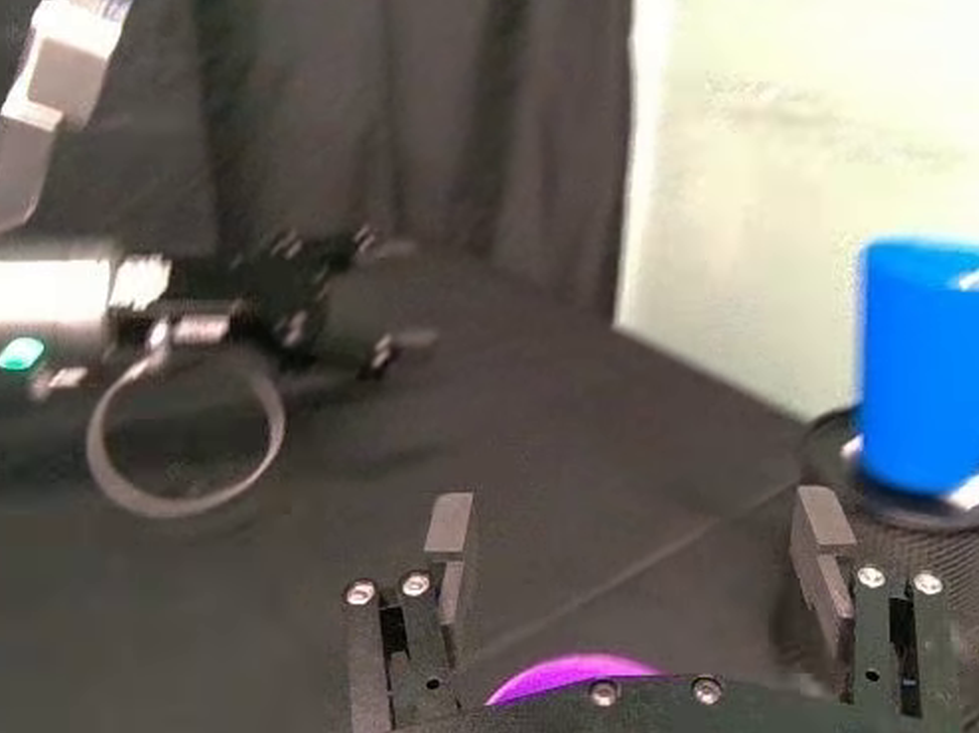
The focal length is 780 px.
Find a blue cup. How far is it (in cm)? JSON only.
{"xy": [950, 308], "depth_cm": 24.8}
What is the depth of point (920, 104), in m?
0.739
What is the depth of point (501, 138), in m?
0.956
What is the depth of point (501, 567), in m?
0.383
